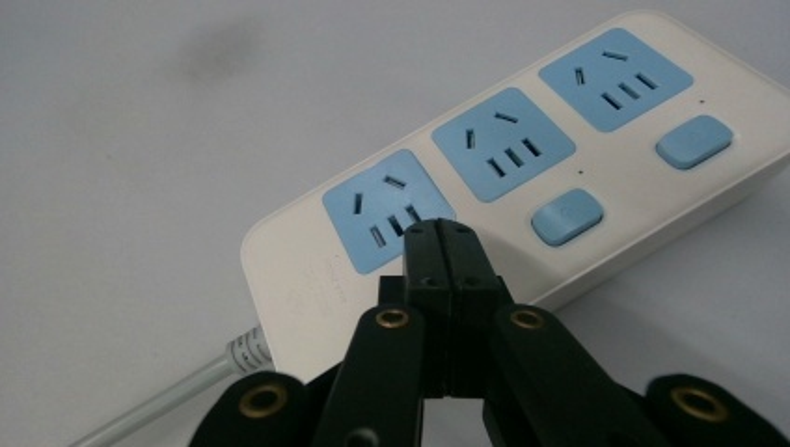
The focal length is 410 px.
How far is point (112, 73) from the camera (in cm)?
25.7
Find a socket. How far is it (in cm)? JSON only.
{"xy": [500, 142], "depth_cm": 12.7}
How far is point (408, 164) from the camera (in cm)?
13.2
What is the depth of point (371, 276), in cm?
11.7
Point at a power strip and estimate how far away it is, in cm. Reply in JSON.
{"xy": [615, 144], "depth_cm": 11.8}
